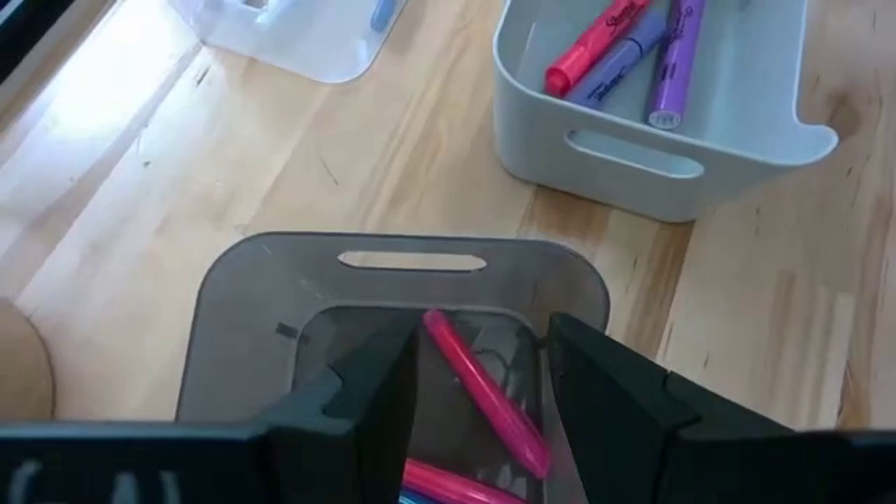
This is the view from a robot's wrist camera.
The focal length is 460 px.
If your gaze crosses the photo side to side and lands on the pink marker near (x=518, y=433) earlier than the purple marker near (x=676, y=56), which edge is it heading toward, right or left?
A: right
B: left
A
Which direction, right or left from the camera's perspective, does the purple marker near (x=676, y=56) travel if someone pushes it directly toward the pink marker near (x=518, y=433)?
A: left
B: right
A
